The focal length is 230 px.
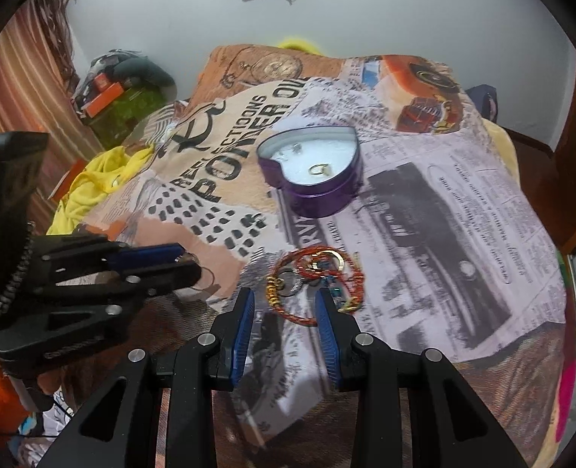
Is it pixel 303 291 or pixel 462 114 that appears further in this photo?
pixel 462 114

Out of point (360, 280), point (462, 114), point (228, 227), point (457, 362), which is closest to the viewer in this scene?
point (457, 362)

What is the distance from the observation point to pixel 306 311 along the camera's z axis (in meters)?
0.142

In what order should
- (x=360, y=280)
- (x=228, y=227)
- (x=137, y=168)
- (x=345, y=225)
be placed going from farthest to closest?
(x=137, y=168)
(x=228, y=227)
(x=345, y=225)
(x=360, y=280)

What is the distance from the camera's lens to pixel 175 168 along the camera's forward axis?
25.6cm

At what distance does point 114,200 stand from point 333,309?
25.4cm

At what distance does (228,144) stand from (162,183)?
10.5cm

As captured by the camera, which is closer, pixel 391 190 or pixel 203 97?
pixel 391 190

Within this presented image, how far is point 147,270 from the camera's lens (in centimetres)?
12.0

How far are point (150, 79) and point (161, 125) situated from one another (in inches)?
30.14

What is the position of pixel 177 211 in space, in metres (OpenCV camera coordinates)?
(-0.106, -0.022, 0.207)

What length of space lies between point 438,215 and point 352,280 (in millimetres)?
96

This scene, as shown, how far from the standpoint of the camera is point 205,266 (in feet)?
0.571

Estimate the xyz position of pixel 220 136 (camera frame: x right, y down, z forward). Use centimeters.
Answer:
(-9.4, -13.9, 30.2)

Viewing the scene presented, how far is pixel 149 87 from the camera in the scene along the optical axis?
3.988ft

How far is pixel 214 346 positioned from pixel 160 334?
88 millimetres

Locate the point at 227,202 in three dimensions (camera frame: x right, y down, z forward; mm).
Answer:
(-59, -32, 225)

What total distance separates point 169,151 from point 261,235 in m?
0.201

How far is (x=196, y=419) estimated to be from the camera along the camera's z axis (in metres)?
0.042

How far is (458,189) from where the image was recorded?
0.581 feet

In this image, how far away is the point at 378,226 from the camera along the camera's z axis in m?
0.171

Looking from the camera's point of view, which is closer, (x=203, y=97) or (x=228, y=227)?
(x=228, y=227)

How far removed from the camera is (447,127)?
0.884 ft
